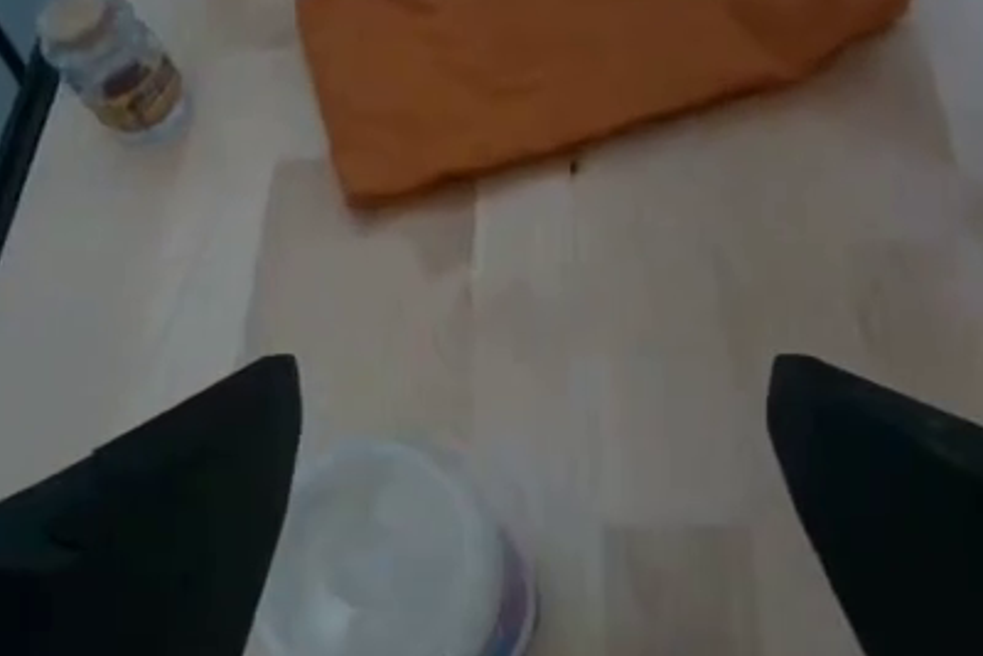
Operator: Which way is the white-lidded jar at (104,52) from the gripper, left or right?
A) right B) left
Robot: B) left
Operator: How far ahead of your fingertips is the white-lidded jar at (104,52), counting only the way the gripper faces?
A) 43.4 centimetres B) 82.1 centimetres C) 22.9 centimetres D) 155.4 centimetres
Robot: C) 22.9 centimetres
